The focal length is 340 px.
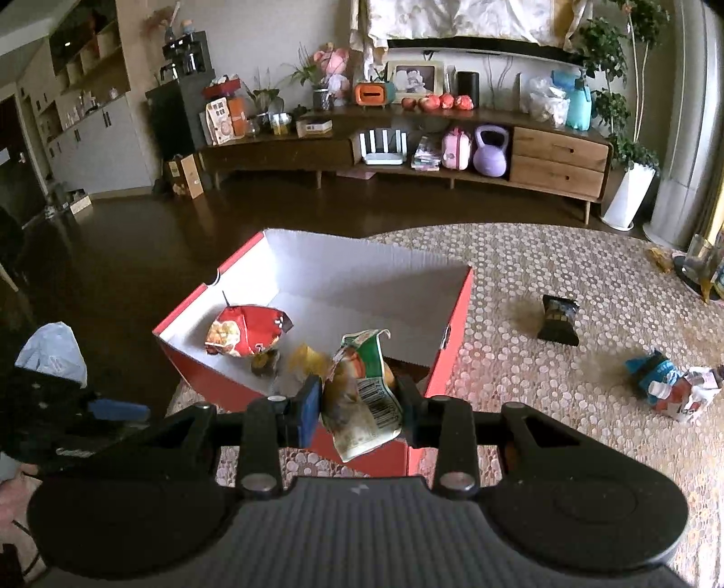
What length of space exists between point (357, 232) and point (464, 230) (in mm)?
1017

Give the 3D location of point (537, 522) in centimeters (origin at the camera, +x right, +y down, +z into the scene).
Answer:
(2.9, 3.6, 4.1)

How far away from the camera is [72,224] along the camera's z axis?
249.1 cm

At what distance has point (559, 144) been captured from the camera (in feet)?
4.135

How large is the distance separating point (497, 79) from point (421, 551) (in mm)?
2024

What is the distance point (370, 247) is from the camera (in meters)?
0.385

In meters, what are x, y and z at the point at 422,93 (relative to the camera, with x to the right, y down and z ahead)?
(0.353, -1.144, 1.581)

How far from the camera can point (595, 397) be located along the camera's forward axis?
1.015ft

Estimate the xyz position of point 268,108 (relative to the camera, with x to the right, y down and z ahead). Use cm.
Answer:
(-60.9, -131.0, 196.5)

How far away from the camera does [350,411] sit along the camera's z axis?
122 millimetres

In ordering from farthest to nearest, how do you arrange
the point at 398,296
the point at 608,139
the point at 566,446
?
the point at 608,139
the point at 398,296
the point at 566,446

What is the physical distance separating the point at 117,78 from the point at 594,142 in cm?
350.2

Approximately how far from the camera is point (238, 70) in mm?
1860

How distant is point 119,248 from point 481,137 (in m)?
2.281

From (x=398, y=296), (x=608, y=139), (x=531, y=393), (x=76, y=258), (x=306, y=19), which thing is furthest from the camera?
(x=76, y=258)

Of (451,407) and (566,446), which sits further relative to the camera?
(451,407)

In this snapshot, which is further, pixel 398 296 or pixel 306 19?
pixel 306 19

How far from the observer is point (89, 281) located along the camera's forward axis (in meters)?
1.579

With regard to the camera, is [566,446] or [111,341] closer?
[566,446]

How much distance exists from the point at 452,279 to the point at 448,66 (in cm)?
174.5

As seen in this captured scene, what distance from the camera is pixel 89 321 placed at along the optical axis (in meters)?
1.304

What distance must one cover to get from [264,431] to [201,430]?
0.054ft

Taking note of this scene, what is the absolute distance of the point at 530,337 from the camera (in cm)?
39.1
